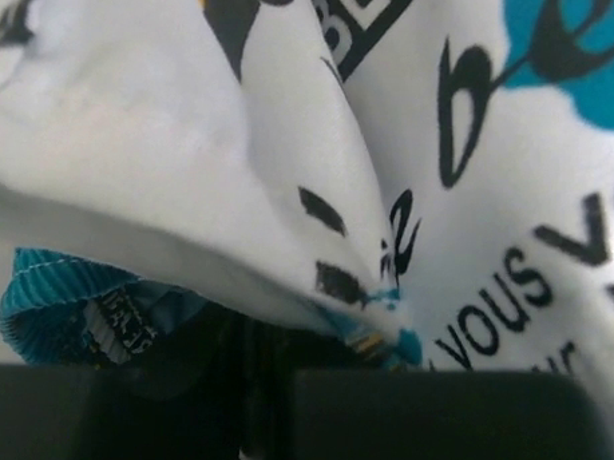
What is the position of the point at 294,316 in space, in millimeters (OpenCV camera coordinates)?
(-2, 15, 90)

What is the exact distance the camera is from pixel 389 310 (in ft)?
0.297

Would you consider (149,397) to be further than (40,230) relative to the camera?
No

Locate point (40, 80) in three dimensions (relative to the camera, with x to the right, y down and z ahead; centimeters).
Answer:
(-3.7, -2.1, 7.1)

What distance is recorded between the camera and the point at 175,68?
8.0 cm

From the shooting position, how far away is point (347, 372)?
3.5 cm

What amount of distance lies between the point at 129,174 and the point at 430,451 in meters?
0.058

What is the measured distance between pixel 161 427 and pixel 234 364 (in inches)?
1.79

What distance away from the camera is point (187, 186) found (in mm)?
78

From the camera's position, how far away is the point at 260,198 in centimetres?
8.3

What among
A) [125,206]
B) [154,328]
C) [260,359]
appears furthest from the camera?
[154,328]

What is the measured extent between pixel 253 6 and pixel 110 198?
0.145 ft

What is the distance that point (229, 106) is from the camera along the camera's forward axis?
8.3 cm

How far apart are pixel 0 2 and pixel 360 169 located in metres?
0.061

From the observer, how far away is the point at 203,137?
0.263 feet

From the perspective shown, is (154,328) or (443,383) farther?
(154,328)

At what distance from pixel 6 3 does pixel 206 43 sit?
0.096 feet

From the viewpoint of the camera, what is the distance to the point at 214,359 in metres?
0.080

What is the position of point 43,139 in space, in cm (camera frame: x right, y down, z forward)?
(-3.6, -1.2, 7.0)

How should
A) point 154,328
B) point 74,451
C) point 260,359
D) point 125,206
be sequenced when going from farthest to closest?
point 154,328 > point 260,359 > point 125,206 > point 74,451

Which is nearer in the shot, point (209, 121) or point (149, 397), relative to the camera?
point (149, 397)

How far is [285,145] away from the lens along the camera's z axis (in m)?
0.089
